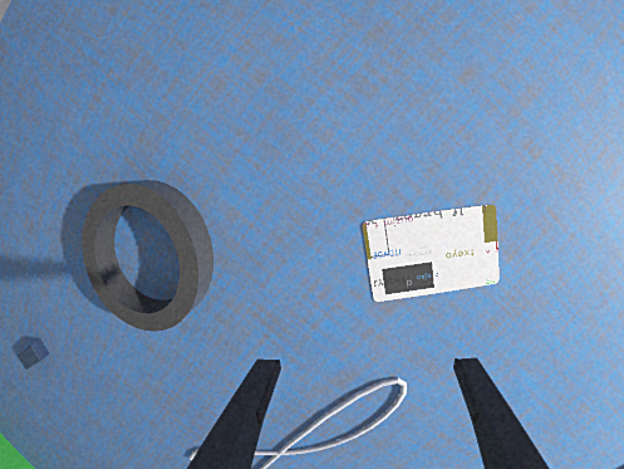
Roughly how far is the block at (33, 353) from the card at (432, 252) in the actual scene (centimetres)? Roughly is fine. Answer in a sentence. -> The actual distance between the block at (33, 353) and the card at (432, 252) is close to 41cm.
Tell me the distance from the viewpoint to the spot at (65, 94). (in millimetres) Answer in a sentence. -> The range from the camera to the spot at (65, 94) is 221mm.
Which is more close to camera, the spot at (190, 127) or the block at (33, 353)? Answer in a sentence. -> Of the spot at (190, 127) and the block at (33, 353), the lower depth value goes to the spot at (190, 127).
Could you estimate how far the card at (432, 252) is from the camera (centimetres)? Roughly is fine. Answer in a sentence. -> The distance between the lens and the card at (432, 252) is 21cm.
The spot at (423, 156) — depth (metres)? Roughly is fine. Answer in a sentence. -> The depth of the spot at (423, 156) is 0.19m.
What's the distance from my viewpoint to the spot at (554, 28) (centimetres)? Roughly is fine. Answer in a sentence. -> From where the picture was taken, the spot at (554, 28) is about 16cm away.
